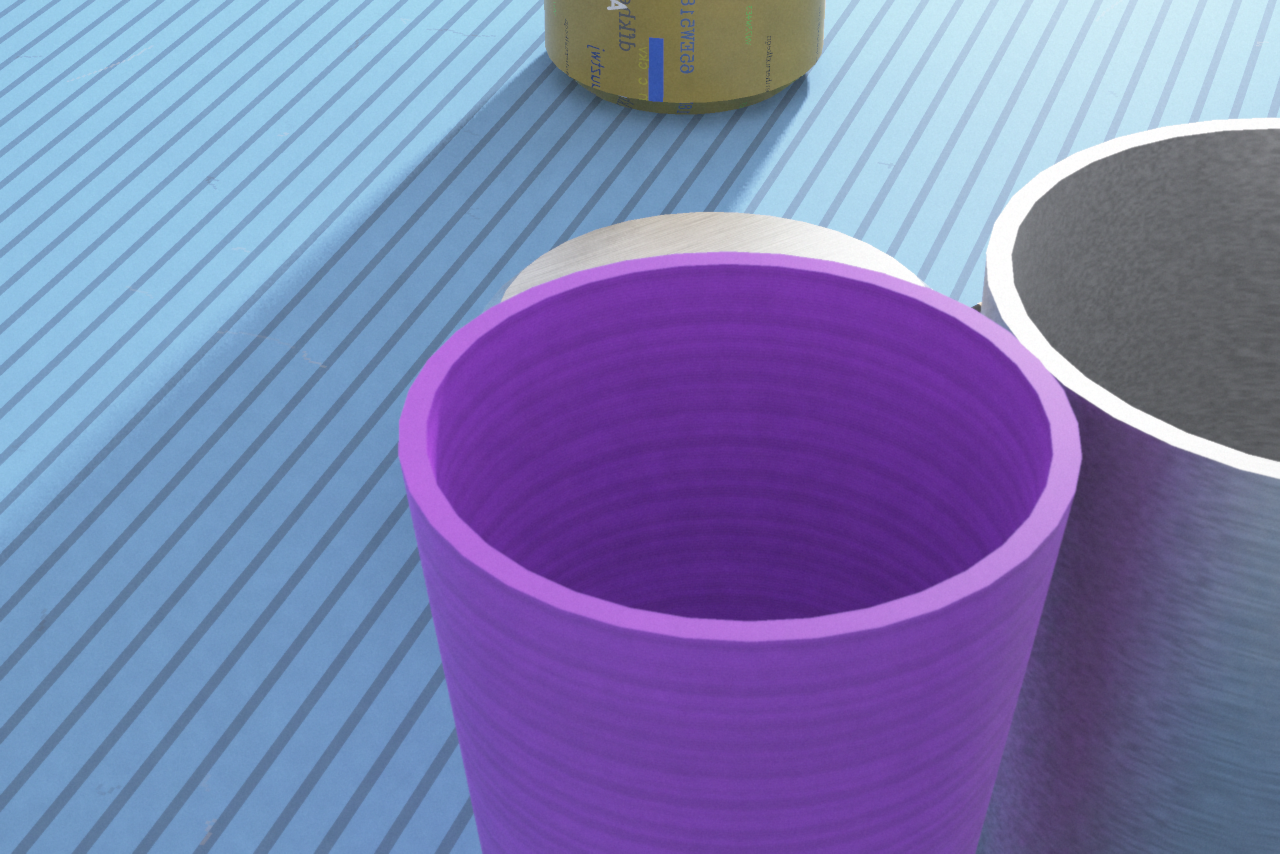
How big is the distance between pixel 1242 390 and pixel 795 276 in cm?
9.6

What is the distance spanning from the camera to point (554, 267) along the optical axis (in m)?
0.41

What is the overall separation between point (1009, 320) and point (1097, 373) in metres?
0.06

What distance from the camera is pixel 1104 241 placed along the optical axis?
0.32 meters

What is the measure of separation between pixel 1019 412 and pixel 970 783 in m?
0.04

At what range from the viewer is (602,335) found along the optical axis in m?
0.28

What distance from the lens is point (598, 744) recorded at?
0.23 meters

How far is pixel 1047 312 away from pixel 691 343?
0.199 feet

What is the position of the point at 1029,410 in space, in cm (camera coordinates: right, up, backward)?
(4.4, 0.2, -25.7)

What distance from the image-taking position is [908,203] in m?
0.50

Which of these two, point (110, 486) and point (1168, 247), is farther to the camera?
point (110, 486)

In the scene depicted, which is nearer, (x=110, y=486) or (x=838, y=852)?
(x=838, y=852)

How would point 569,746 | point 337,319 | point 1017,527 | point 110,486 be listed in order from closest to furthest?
point 569,746 < point 1017,527 < point 110,486 < point 337,319

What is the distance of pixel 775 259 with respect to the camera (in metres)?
0.28

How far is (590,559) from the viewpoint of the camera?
0.29 metres

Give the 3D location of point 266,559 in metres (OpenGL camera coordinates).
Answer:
(-0.064, -0.023, -0.395)

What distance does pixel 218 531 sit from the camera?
15.81 inches

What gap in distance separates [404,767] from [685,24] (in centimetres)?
22.1

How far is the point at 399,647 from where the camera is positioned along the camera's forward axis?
376 mm

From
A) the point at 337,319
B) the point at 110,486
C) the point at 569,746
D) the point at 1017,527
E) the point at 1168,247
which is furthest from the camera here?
the point at 337,319

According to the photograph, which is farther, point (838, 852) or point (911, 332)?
point (911, 332)

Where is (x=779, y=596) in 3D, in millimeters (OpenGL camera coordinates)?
(18, -22, -299)
